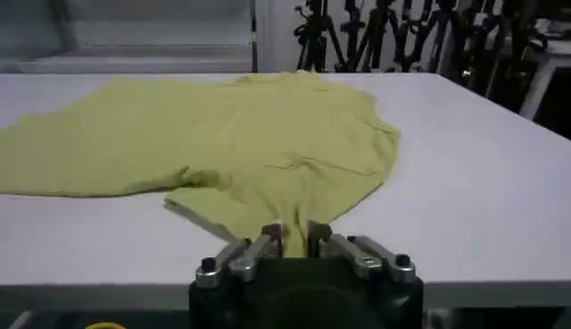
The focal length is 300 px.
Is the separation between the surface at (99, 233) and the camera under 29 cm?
yep

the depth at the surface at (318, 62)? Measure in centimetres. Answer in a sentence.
The z-distance from the camera to the surface at (318, 62) is 113.8 cm.

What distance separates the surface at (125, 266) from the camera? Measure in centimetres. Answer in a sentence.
The distance between the lens and the surface at (125, 266) is 18.8 cm.

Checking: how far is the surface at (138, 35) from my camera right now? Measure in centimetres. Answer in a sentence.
Measured from the camera, the surface at (138, 35) is 141.3 cm away.

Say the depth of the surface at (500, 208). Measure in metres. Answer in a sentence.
The camera is separated from the surface at (500, 208) by 0.237 m.

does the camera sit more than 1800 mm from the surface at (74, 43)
nope

